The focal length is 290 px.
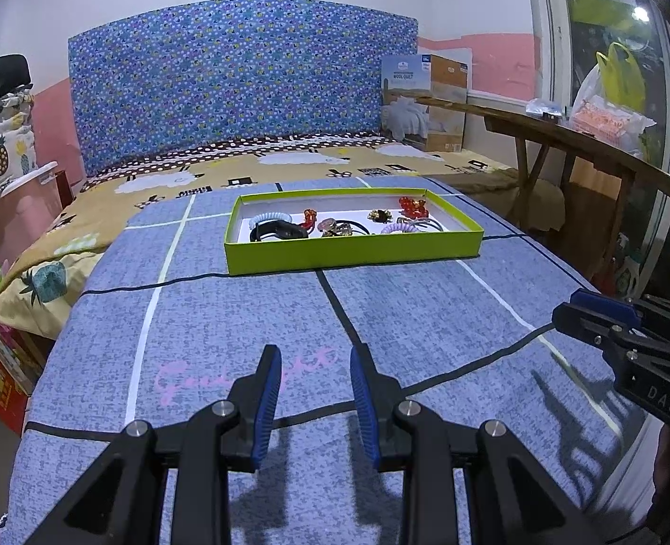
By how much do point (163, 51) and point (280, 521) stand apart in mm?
1626

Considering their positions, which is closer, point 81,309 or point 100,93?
point 81,309

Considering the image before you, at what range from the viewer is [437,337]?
20.9 centimetres

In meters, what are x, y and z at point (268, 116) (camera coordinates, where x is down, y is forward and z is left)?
(-0.809, 1.322, 0.330)

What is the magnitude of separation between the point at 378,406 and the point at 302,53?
1.627 meters

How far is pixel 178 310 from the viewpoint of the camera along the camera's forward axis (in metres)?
0.219

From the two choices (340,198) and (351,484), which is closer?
(351,484)

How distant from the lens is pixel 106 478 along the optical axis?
0.132ft

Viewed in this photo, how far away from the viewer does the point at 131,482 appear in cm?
4.1

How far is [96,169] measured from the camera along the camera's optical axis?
1042mm

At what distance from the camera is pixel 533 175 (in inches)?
30.66

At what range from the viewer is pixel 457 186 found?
2.556 feet

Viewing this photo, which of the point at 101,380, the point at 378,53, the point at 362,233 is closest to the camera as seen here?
the point at 101,380

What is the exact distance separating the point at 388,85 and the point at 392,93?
5.6 centimetres

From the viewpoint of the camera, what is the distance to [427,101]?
65.4 centimetres

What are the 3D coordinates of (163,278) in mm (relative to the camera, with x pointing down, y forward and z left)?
(6, 257, 172)

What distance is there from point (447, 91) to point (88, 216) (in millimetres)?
1568

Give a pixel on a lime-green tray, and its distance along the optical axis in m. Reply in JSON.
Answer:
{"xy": [352, 250], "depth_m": 0.276}
